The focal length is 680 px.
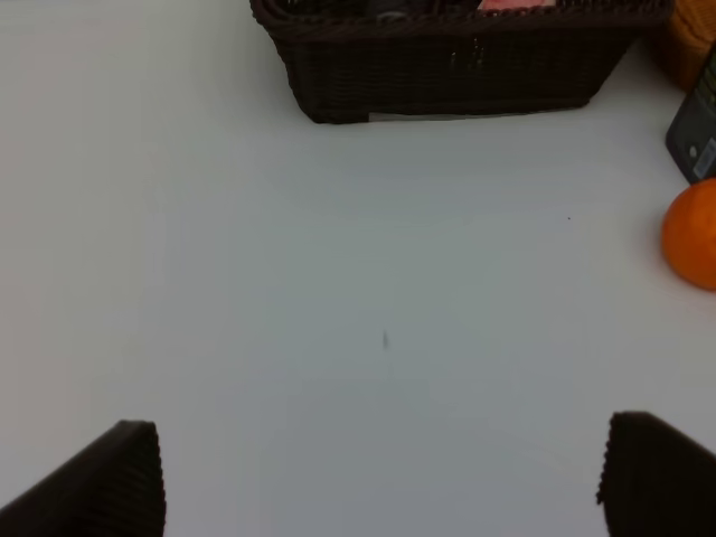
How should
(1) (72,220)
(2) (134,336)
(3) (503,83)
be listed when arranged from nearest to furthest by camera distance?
(2) (134,336) → (1) (72,220) → (3) (503,83)

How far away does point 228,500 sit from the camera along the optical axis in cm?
36.8

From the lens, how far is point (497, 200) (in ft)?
1.646

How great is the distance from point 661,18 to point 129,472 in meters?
0.492

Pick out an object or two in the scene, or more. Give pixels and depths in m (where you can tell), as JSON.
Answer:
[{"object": "black remote control", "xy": [700, 135]}, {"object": "dark basket", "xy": [449, 77], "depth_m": 0.507}]

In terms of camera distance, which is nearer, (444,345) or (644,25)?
(444,345)

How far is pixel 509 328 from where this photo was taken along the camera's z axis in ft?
1.438

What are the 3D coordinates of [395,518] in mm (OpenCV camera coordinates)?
(17, 132, 366)

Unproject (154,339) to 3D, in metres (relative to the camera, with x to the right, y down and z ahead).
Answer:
(-0.130, 0.041, 0.423)

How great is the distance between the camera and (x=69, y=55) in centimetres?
57.1

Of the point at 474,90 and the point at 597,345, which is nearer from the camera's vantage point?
the point at 597,345

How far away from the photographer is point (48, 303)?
1.423ft

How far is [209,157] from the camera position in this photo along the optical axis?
0.513 metres

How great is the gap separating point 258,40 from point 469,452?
39.8cm

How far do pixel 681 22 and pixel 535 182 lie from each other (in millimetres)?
170

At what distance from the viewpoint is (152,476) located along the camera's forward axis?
11.7 cm

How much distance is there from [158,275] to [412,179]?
196 millimetres

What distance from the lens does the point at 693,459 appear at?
0.326 ft
